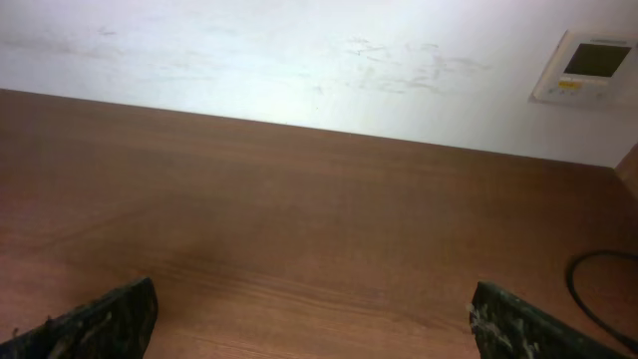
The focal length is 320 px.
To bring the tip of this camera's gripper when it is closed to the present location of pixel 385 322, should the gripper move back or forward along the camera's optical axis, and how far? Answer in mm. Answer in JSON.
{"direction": "forward", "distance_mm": 332}

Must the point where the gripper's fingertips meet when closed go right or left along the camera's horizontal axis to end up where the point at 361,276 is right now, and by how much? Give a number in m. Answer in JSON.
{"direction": "right", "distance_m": 0.067}

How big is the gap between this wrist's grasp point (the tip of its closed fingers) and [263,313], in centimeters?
37.0

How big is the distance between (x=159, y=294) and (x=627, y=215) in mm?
813

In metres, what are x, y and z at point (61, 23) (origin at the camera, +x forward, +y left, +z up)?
(0.678, 0.539, 0.328)

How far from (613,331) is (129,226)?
0.72 metres

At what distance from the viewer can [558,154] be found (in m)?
0.70

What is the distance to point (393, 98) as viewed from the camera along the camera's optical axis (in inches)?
26.57

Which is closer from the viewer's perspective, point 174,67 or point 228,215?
point 228,215

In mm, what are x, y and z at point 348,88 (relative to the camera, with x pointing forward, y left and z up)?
(677, -68, 188)

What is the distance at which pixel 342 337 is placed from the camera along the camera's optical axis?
41.0 cm

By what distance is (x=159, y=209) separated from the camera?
1.814 ft

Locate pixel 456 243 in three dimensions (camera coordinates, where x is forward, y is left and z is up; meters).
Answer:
(0.529, -0.230, -0.108)

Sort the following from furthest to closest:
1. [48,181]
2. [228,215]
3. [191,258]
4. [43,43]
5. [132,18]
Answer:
[43,43] > [132,18] > [48,181] > [228,215] > [191,258]

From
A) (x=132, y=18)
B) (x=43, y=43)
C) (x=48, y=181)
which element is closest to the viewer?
(x=48, y=181)

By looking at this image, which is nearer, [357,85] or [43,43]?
[357,85]

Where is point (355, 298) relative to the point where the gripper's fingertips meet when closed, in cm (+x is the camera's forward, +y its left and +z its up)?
(35.5, -5.5, -13.3)

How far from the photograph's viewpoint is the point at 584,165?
703 mm

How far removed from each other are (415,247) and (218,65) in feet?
1.76

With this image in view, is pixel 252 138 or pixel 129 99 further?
pixel 129 99

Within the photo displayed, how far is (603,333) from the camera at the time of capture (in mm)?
430

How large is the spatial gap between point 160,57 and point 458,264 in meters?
0.71

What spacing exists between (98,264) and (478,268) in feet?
1.87

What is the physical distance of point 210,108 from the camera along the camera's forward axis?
76.4cm

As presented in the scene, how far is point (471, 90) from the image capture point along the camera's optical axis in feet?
2.09

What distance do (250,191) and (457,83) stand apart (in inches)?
17.77

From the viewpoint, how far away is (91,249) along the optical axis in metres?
0.49
